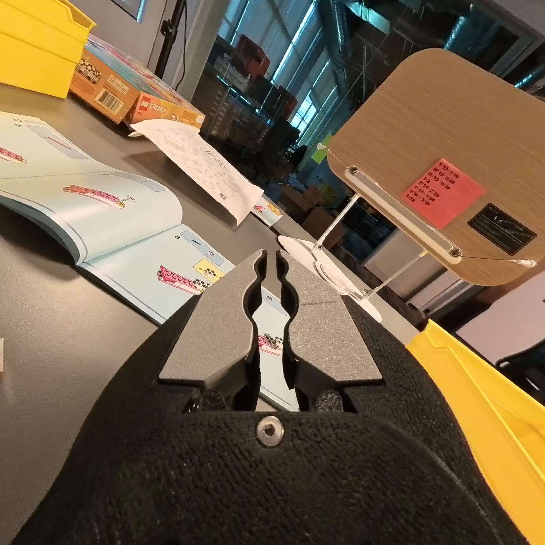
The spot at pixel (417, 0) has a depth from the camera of 2529 mm.
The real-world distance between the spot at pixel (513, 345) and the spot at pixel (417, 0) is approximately 4546 mm.
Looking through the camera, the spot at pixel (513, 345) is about 3298 mm away.
